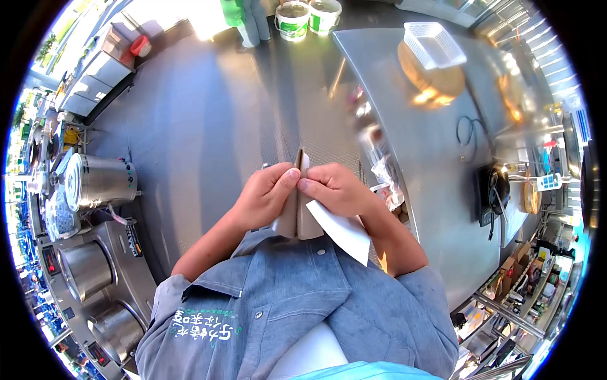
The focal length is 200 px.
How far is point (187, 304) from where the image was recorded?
0.700 ft

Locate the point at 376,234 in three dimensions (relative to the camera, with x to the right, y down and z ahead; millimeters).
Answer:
(147, 86, 351)

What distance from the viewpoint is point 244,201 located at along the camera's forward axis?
0.953 feet

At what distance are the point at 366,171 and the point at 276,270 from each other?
1.255m

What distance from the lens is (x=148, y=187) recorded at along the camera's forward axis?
1.486 m

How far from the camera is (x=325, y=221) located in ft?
0.908

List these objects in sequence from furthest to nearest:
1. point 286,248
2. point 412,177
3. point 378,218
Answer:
1. point 412,177
2. point 286,248
3. point 378,218

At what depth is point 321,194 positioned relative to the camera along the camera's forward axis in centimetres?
28.7

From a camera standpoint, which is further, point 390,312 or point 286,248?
point 286,248

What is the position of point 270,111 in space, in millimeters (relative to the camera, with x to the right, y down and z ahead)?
(-249, -633, 1474)

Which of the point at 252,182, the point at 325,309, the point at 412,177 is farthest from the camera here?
the point at 412,177

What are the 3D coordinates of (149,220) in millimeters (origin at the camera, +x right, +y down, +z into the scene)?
(-1514, 300, 1488)

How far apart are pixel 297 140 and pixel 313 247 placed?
121.9 centimetres

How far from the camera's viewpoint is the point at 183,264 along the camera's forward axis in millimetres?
315

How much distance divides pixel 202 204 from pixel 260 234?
1406mm

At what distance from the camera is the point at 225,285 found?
234 millimetres

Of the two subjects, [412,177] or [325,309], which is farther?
[412,177]

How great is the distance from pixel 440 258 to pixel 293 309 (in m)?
0.905

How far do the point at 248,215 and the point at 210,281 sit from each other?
118mm

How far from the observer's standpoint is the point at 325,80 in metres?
1.440

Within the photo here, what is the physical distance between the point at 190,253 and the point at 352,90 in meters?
1.385

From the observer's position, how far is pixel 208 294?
23.8cm

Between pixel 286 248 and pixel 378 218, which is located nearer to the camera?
pixel 378 218
